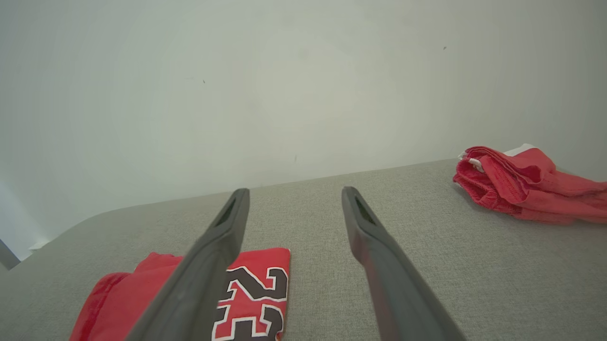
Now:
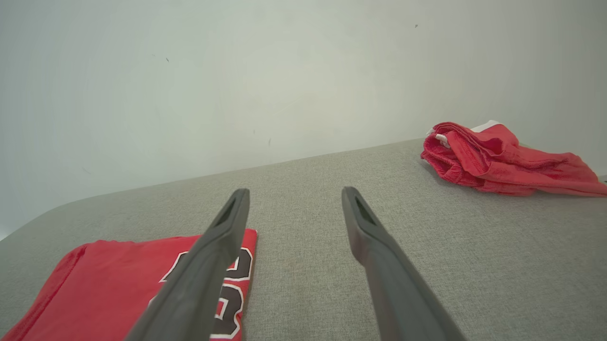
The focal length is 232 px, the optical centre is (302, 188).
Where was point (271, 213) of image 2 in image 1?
[303, 233]
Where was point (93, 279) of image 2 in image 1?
[139, 290]
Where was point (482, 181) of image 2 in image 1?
[520, 208]
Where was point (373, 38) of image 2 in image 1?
[401, 61]
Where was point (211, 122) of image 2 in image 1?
[241, 140]
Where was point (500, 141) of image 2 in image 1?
[538, 169]
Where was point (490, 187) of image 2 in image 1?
[528, 215]
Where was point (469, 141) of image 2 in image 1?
[505, 167]
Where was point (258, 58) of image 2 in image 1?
[289, 81]
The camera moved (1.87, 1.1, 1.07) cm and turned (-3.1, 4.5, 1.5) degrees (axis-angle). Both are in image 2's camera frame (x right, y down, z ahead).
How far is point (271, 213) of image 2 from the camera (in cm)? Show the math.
In image 1: (303, 233)
Lens distortion: small
Corrected for the turn = (303, 233) rotated by (3.1, -4.5, -1.5) degrees = (286, 220)
Disparity in x = 286 - 271 = 15 px
Pixels from centre = 286 - 302 = -16 px
Depth = (focal length * move right - pixels from centre * move ahead) / disparity = (232 * 1.87 - (-16) * 1.07) / 15 = (433.84 - (-17.12)) / 15 = 450.96 / 15 = 30.1 cm
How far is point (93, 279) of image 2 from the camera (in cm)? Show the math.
In image 1: (139, 290)
Lens distortion: too large to triangulate
Estimated depth ~ 22.2 cm
